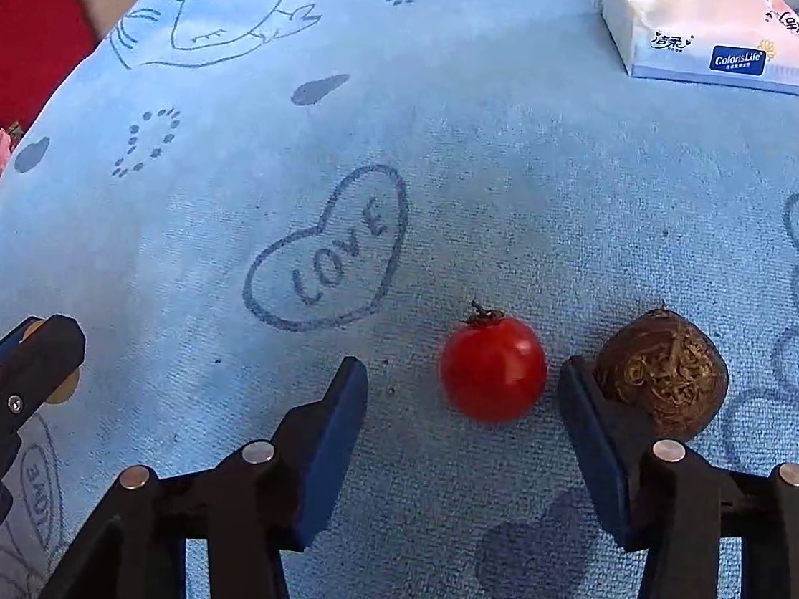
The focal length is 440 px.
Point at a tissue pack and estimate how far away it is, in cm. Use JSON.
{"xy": [709, 18], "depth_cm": 18.2}
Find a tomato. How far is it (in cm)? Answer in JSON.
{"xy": [494, 364], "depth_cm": 10.9}
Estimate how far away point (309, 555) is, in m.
0.099
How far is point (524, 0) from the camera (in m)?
0.281
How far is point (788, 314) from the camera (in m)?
0.122
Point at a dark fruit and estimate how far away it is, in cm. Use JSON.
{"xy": [661, 364], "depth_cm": 10.2}
